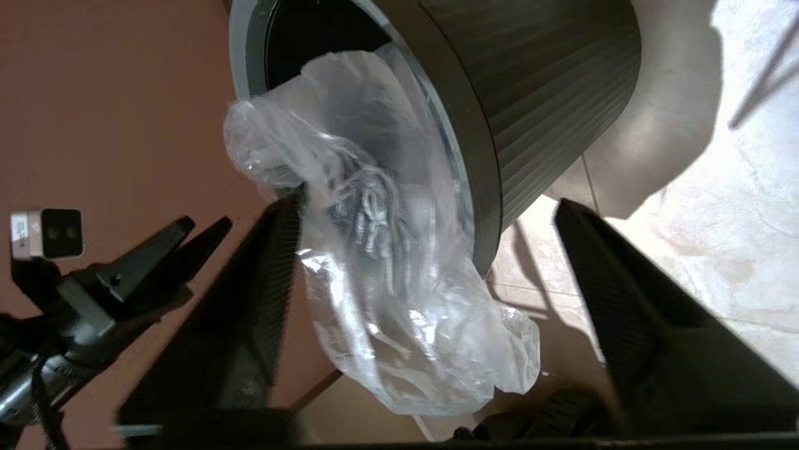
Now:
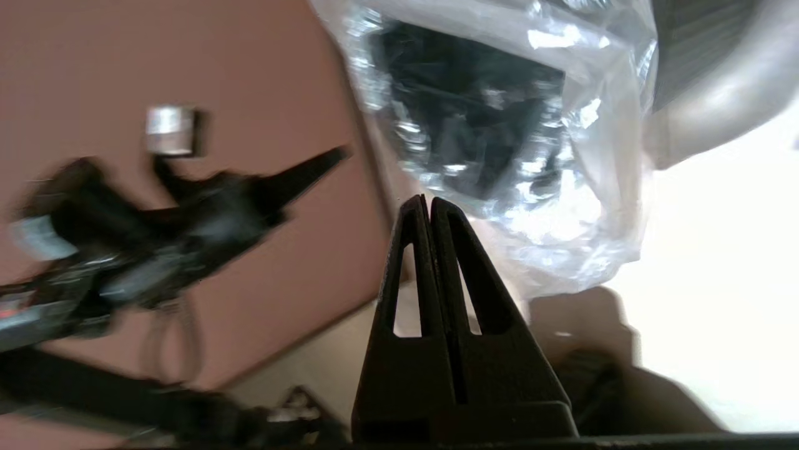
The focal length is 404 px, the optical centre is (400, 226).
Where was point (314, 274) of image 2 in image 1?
[298, 337]
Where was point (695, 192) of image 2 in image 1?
[632, 233]
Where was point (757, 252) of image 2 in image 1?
[702, 287]
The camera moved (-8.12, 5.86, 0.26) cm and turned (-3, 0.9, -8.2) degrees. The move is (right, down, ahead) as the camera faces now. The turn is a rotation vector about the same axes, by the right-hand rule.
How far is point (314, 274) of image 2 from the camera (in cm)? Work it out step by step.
Match in image 1: (298, 337)
Lens distortion: small
Corrected for the turn = (298, 337) rotated by (3, -0.9, 8.2) degrees = (279, 299)
Parallax in x = 279 - 314 = -35 px
Pixels from centre = 279 - 400 = -121 px
Depth = (focal length * move right - pixels from centre * move ahead) / parallax = (404 * (-8.12) - (-121) * 0.26) / (-35) = (-3280.48 - (-31.46)) / (-35) = -3249.02 / (-35) = 92.8 cm
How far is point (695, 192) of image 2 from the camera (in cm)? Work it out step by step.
Match in image 1: (632, 233)
Lens distortion: small
Corrected for the turn = (632, 233) rotated by (3, -0.9, 8.2) degrees = (621, 244)
Parallax in x = 621 - 695 = -74 px
Pixels from centre = 621 - 400 = 221 px
Depth = (focal length * move right - pixels from centre * move ahead) / parallax = (404 * (-8.12) - 221 * 0.26) / (-74) = (-3280.48 - 57.46) / (-74) = -3337.94 / (-74) = 45.1 cm
